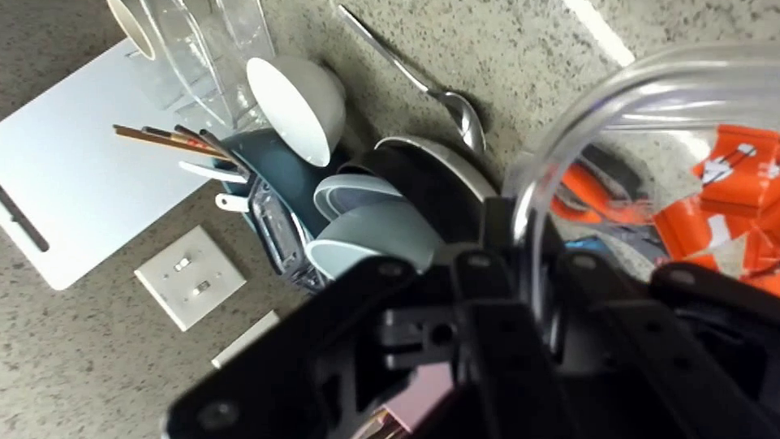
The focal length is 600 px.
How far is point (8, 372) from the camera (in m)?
0.796
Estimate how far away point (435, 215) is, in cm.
44.3
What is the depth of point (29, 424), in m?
0.789
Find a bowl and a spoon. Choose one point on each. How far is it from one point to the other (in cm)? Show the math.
Bowl: pixel (298, 90), depth ≈ 53.8 cm
Spoon: pixel (456, 104), depth ≈ 44.8 cm
Gap in the image plane ≈ 13.7 cm
Depth gap = 53.8 − 44.8 = 9.0 cm
Distance = √(gap in the image plane² + depth gap²) = √(13.7² + 9.0²) = 16.4 cm
